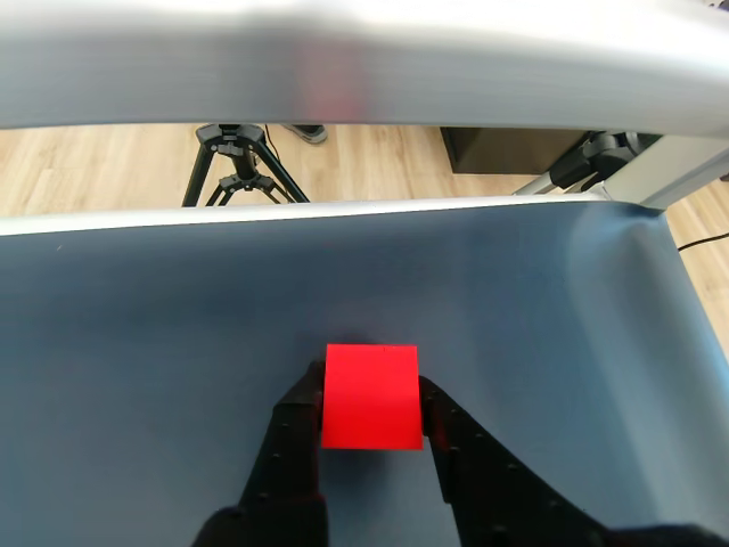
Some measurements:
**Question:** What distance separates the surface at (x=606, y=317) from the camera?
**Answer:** Around 175 millimeters.

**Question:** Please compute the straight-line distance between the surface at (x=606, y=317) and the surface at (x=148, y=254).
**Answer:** Around 273 millimeters.

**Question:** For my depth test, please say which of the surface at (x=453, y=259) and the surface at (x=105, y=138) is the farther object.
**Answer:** The surface at (x=105, y=138).

